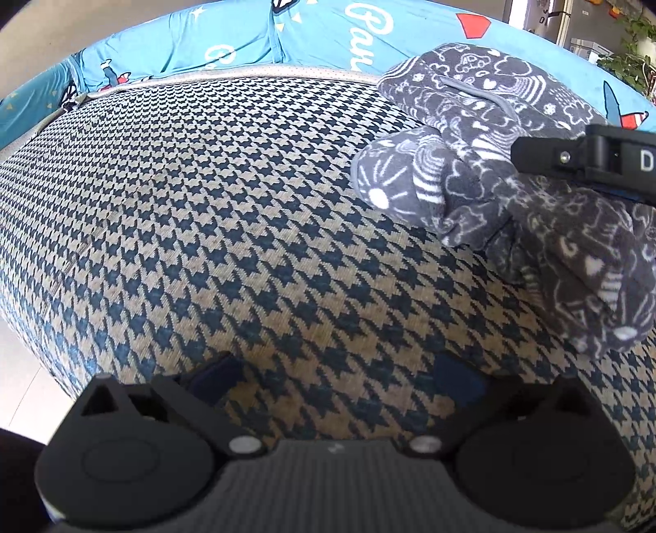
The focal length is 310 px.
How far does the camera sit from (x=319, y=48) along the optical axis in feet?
1.332

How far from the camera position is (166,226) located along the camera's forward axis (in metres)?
0.212

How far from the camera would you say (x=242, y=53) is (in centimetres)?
43.5

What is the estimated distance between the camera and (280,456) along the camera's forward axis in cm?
5.6

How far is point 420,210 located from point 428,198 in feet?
0.039

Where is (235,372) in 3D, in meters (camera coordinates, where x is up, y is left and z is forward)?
(-0.041, 0.046, 0.131)

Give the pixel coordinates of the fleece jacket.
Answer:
(513, 172)

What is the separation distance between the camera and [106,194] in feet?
0.803

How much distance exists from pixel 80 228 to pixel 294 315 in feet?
0.773

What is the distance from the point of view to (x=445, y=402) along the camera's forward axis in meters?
0.138

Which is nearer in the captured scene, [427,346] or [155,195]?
[427,346]

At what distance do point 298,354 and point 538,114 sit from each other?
222mm

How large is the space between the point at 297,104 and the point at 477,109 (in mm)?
243

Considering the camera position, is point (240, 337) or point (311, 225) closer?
point (240, 337)

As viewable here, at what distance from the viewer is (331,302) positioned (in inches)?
6.80

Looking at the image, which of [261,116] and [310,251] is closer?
[310,251]

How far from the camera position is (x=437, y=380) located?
5.15 inches

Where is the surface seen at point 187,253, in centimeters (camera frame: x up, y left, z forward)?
(2.1, 10.2, 19.5)
